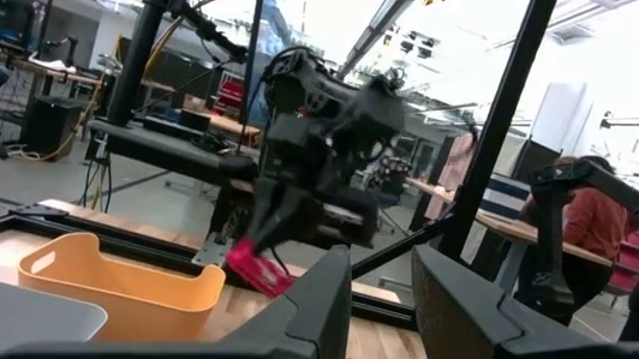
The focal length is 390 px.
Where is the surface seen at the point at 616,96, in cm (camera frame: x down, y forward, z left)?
(-74.1, 327.8, -264.5)

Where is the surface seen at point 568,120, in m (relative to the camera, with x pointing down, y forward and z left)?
(-0.550, 3.466, -2.322)

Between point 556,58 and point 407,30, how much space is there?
5.302ft

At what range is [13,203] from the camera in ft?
9.09

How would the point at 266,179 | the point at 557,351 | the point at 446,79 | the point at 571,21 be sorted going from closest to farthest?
the point at 557,351 < the point at 266,179 < the point at 571,21 < the point at 446,79

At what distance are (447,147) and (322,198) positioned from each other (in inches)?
166.24

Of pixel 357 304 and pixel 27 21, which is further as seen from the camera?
pixel 27 21

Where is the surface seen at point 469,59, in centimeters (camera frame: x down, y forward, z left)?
(-136.5, 434.9, -170.3)

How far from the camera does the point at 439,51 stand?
14.404 feet

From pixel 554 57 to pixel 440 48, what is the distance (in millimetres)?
1255

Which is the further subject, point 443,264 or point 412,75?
point 412,75

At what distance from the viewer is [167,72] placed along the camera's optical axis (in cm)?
505.9

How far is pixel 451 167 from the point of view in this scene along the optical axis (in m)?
3.98

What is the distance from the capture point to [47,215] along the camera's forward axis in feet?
2.26

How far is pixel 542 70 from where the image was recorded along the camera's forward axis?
11.615 ft

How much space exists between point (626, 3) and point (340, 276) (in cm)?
384.9

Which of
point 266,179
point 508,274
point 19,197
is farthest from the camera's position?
point 19,197

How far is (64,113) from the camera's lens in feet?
12.50

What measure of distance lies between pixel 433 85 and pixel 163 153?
159.35 inches

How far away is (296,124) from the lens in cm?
40.6

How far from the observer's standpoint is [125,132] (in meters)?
1.01

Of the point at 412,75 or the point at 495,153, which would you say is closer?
the point at 495,153

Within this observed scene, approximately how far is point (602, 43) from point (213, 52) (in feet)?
11.87
